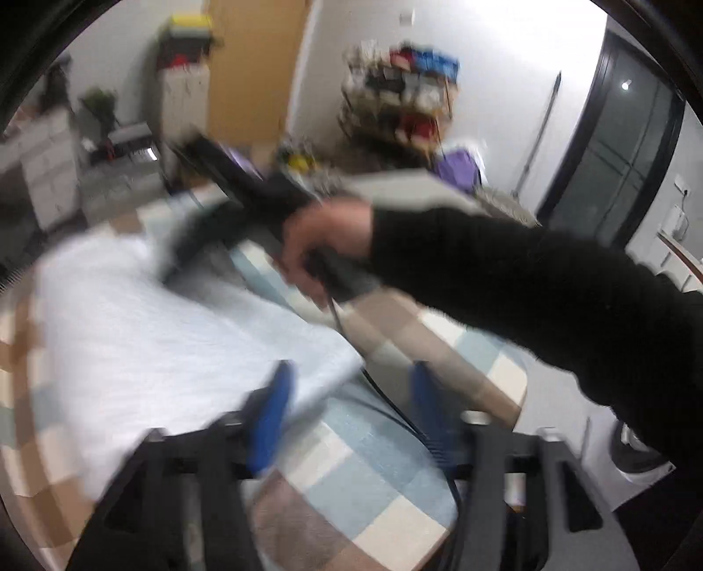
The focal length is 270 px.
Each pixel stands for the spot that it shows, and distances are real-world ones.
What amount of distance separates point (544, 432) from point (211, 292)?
318mm

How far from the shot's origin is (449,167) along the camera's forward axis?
1.154 meters

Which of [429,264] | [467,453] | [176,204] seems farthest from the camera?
[176,204]

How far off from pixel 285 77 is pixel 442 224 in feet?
7.812

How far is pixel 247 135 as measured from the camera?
1.822 metres

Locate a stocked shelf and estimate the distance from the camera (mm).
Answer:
(400, 97), 1094 mm

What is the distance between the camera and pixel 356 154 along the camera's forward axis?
4.831 ft

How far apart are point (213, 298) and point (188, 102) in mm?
1408

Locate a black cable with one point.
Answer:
[380,393]

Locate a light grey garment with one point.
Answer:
(145, 334)

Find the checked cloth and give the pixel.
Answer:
[352, 479]

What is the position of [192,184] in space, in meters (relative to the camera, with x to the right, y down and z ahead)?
(-0.788, -0.578, 1.105)

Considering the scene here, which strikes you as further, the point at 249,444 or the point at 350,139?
the point at 350,139

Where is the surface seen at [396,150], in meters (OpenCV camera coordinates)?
(0.265, -0.867, 1.391)

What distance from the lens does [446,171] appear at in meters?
1.171

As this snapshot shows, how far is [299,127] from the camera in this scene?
1.997 meters

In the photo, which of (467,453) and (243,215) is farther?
(243,215)

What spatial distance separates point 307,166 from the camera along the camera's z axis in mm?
1531

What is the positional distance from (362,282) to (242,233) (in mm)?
118

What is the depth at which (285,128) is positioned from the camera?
203.6cm

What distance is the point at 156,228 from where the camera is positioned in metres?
0.382
